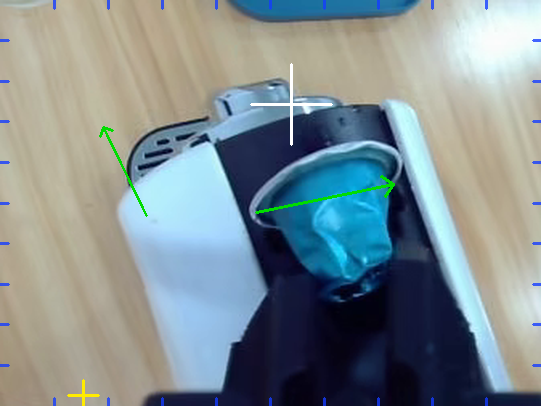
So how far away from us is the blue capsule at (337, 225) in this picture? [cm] 10.2
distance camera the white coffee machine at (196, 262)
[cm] 12.3
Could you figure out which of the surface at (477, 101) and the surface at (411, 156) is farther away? surface at (477, 101)
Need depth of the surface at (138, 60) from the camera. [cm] 35.2
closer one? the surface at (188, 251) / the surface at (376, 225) surface at (376, 225)
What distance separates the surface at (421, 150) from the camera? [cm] 14.3
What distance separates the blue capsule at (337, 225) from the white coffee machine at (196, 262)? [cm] 4.0
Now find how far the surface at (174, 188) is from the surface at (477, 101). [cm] 34.9
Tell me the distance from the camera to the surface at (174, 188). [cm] 12.6
